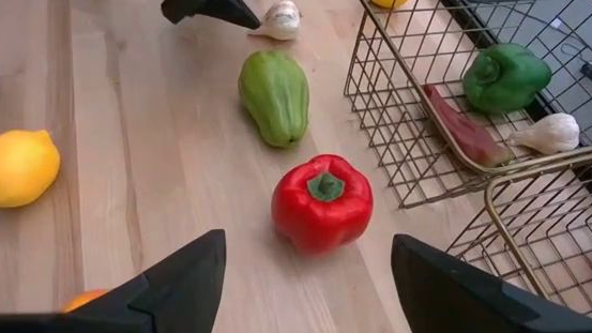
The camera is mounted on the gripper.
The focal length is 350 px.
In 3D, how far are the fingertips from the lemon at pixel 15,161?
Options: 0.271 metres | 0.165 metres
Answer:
0.271 metres
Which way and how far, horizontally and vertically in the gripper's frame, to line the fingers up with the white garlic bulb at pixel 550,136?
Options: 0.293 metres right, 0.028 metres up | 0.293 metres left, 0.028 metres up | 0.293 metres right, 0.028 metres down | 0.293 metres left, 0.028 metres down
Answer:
0.293 metres right, 0.028 metres down
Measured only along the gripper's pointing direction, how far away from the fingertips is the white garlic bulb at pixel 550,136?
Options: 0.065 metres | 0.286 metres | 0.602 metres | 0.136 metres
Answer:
0.286 metres
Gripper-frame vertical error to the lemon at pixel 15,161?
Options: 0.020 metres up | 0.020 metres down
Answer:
0.020 metres down
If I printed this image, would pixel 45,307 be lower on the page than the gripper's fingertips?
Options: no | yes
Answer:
yes
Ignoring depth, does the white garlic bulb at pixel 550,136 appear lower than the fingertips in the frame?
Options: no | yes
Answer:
no
